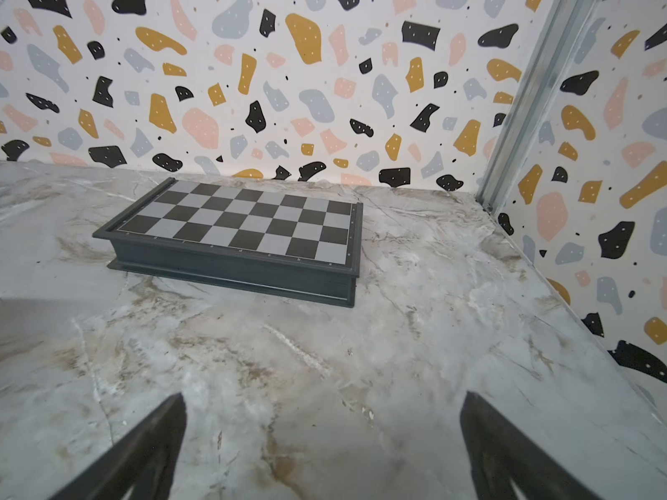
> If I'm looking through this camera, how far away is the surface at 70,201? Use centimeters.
I'd estimate 35.7 centimeters.
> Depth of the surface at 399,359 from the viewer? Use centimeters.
Maybe 22.7 centimeters.
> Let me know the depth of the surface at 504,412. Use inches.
Estimated at 8.0 inches.
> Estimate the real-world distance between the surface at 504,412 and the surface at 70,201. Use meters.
approx 0.520 meters
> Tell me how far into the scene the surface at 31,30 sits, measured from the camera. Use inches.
Depth: 14.7 inches.
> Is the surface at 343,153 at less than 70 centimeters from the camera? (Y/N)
Y
